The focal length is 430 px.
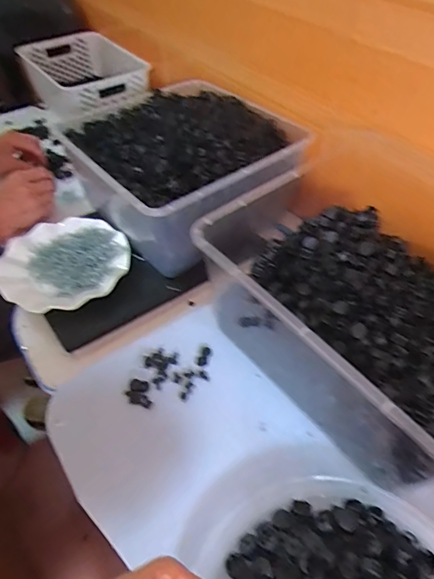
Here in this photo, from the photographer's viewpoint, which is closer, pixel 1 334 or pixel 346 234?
pixel 346 234

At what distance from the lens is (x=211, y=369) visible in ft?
1.541

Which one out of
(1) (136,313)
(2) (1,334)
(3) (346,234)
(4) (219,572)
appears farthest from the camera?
(2) (1,334)

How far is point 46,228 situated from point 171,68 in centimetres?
50.8

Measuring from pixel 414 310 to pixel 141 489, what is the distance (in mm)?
329

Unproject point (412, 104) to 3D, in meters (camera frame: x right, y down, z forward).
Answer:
(0.234, -0.221, 0.518)

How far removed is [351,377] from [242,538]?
166 mm

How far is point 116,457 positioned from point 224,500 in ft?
0.358

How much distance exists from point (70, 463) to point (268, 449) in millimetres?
186

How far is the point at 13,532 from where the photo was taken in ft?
3.402

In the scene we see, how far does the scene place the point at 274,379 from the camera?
18.00 inches

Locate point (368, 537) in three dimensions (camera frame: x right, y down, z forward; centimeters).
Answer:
(12.1, 19.8, 34.7)

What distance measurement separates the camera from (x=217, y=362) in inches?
18.71

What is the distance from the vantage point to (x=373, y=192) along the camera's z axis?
0.612 m

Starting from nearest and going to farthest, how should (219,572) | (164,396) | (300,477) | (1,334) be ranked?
(219,572)
(300,477)
(164,396)
(1,334)

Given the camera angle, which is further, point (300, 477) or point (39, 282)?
point (39, 282)

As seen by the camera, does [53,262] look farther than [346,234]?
Yes

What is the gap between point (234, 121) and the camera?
2.150ft

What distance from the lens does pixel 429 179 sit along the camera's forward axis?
545 millimetres

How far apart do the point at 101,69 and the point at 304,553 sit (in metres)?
1.205

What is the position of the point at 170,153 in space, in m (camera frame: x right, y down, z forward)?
(-0.070, -0.208, 0.662)

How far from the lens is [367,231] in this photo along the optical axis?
53.7cm

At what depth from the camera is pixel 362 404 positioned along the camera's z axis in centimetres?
35.2
